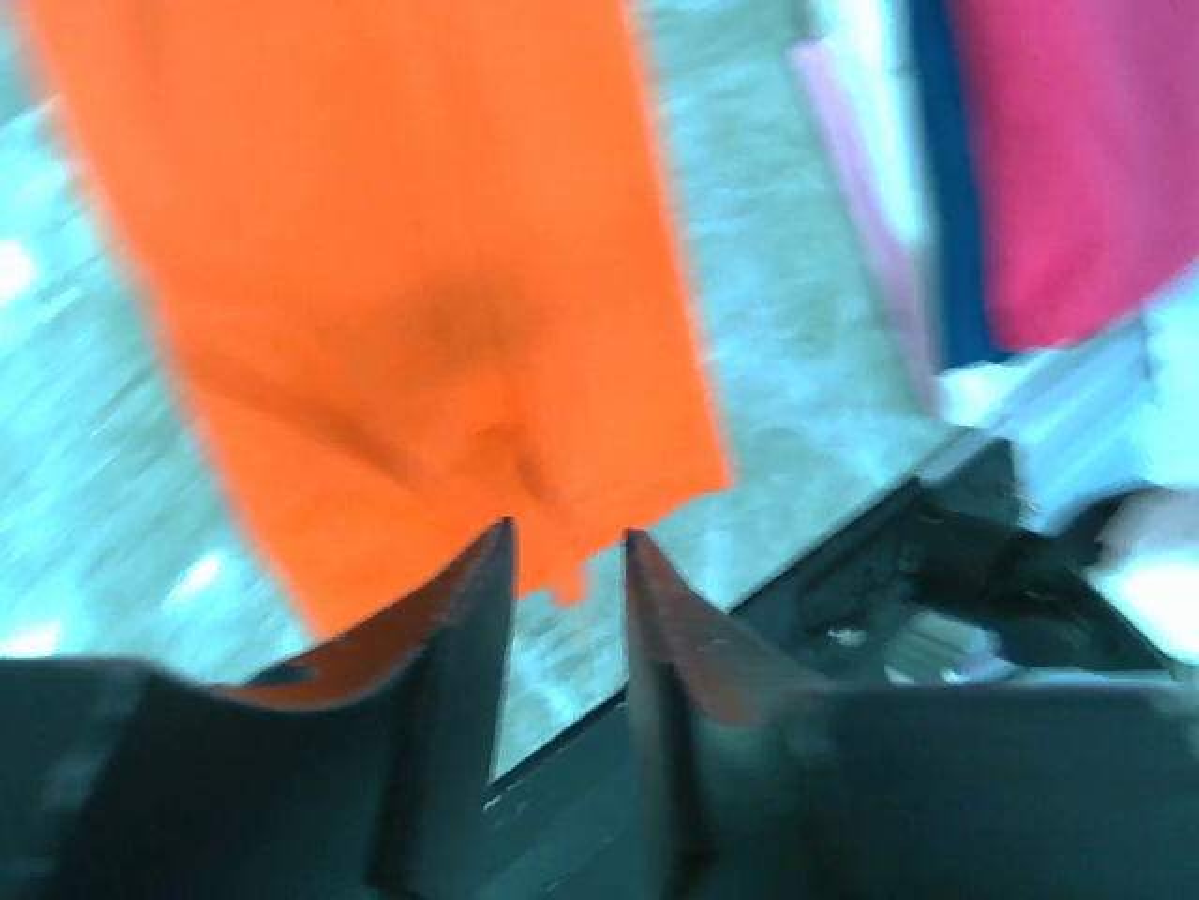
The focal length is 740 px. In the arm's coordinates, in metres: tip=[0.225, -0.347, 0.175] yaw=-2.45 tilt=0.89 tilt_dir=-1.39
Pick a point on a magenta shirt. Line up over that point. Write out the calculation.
Magenta shirt: at (1087, 169)
Where the gripper would land: (374, 452)
Offset right in the image ≈ 0.269 m
Offset up in the image ≈ 0.118 m
Image right, in the arm's axes = (cos(yaw), sin(yaw)) = (cos(-2.45), sin(-2.45)) = (-0.770, -0.638)
Image up, in the arm's axes = (-sin(yaw), cos(yaw)) = (0.638, -0.770)
Move = offset right × image right + offset up × image up = 0.269 × (-0.770, -0.638) + 0.118 × (0.638, -0.770) = (-0.132, -0.262) m
New position = tip + move = (0.225, -0.347) + (-0.132, -0.262) = (0.093, -0.609) m
Length of the move = √((-0.132)² + (-0.262)²) = 0.293 m
Already lined up (within 0.02 m)? 0.293 ≥ 0.02, so no
